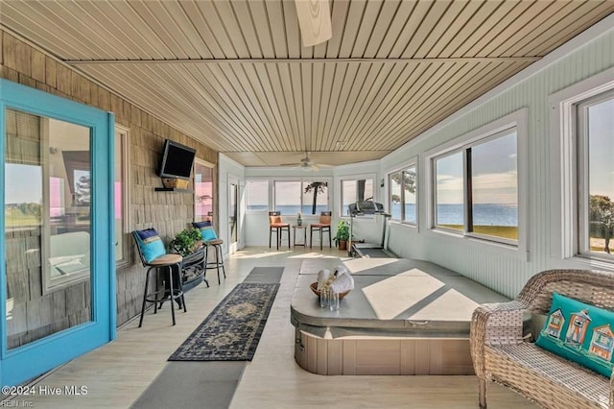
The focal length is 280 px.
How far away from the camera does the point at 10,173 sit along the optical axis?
2.18 m

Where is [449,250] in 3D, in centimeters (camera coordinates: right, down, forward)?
(212, 68, 416)

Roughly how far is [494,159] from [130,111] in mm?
4561

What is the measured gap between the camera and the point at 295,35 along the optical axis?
206cm

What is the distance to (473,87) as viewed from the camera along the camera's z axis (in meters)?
3.05

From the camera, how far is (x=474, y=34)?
2059 mm

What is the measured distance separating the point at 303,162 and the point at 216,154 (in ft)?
7.32

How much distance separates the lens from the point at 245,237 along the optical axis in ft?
31.3

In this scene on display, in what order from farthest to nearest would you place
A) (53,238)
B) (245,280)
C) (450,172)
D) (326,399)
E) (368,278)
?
(245,280)
(450,172)
(368,278)
(53,238)
(326,399)

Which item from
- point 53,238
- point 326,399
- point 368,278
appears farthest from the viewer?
point 368,278

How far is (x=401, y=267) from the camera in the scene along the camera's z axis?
4.29 meters

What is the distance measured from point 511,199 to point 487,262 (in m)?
0.78

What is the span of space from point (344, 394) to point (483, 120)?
10.8ft

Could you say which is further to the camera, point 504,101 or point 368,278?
point 368,278

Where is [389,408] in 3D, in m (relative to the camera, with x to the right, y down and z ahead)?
(0.59, 1.45, 1.99)

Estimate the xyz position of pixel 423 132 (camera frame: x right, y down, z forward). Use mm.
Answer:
(2051, -1258, 4918)

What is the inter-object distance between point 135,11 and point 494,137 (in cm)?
362

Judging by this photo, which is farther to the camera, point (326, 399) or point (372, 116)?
point (372, 116)

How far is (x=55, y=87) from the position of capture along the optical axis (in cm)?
252

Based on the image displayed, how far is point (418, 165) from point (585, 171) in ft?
9.78

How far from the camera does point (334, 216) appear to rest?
9352mm

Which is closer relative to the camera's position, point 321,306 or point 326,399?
point 326,399

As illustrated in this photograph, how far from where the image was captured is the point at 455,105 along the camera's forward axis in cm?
360
